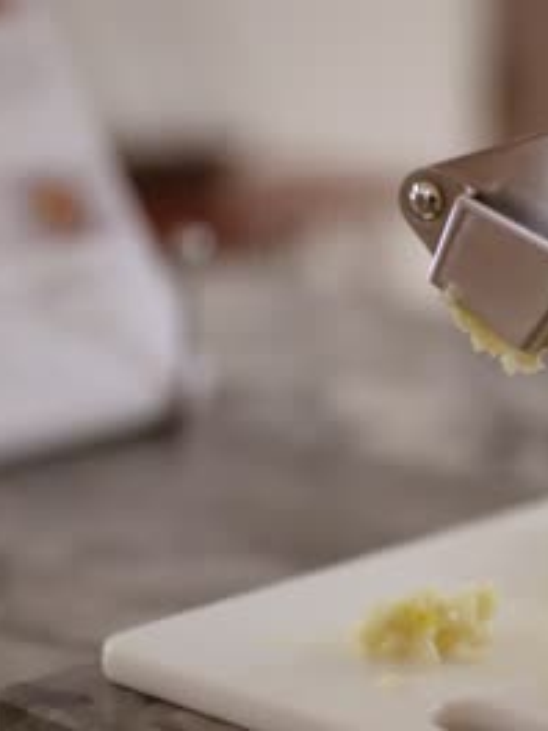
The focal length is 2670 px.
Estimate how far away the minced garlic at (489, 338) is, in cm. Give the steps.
Opposite edges: (443, 297), (544, 366)
True size ≈ 3.0 cm
Size in pixels = √((544 − 443)² + (366 − 297)²) = 122 px
Depth = focal length × true size ÷ size in pixels = 2670 × 3.0 ÷ 122 = 65.7 cm
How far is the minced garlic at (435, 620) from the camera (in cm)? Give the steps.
Opposite edges: (357, 631), (493, 621)
True size ≈ 3.3 cm
Size in pixels = √((493 − 357)² + (631 − 621)²) = 136 px
Depth = focal length × true size ÷ size in pixels = 2670 × 3.3 ÷ 136 = 64.8 cm
